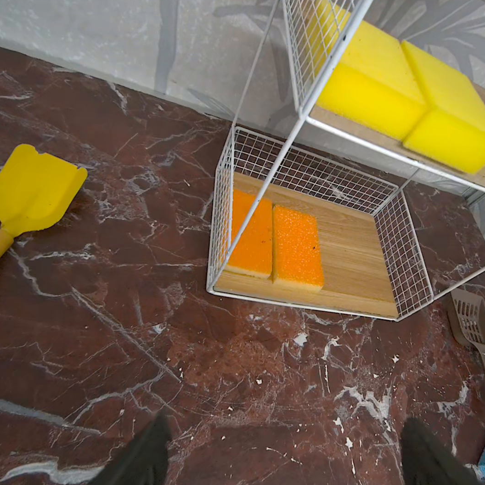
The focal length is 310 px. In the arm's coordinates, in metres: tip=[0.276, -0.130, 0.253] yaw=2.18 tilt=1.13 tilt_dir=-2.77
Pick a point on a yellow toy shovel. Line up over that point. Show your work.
Yellow toy shovel: pixel (33, 190)
Spot straight below the gripper: (159, 474)
Gap right in the image ≈ -0.179 m
Gap up in the image ≈ 0.235 m
Image right, in the arm's axes = (cos(yaw), sin(yaw)) = (cos(2.18), sin(2.18)) = (-0.572, 0.820)
Image up, in the arm's axes = (-sin(yaw), cos(yaw)) = (-0.820, -0.572)
Move = gap right × image right + gap up × image up = -0.179 × (-0.572, 0.820) + 0.235 × (-0.820, -0.572) = (-0.090, -0.281) m
Goal = tip + move = (0.276, -0.130) + (-0.090, -0.281) = (0.186, -0.411) m
Distance to move = √((-0.090)² + (-0.281)²) = 0.295 m
Lined up to begin with (within 0.02 m)? 0.295 ≥ 0.02, so no
